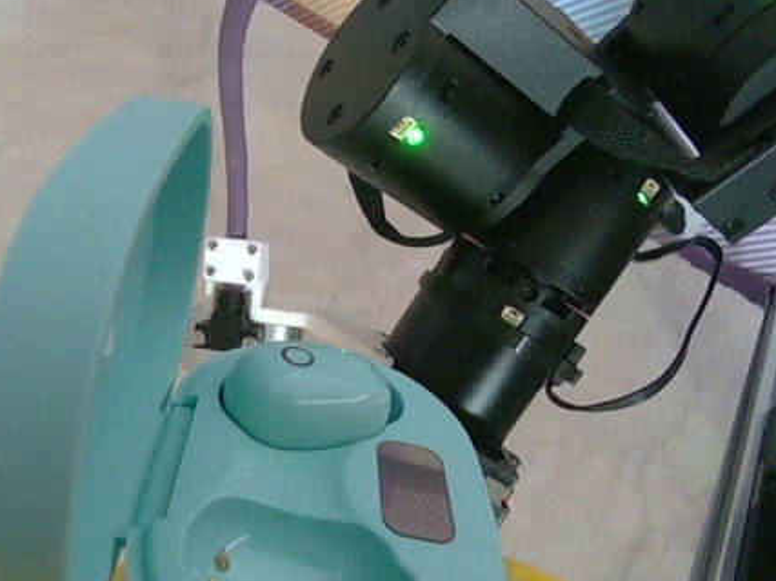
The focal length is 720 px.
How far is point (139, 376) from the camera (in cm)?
8.6
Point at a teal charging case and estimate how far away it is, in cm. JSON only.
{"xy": [288, 496], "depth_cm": 7.8}
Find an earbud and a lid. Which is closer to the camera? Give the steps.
Earbud: at (304, 396), depth: about 8.5 cm
Lid: at (82, 334), depth: about 5.3 cm
Compare the depths: 5.3 < 8.5
Answer: lid
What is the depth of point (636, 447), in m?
0.472
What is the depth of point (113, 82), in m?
0.587
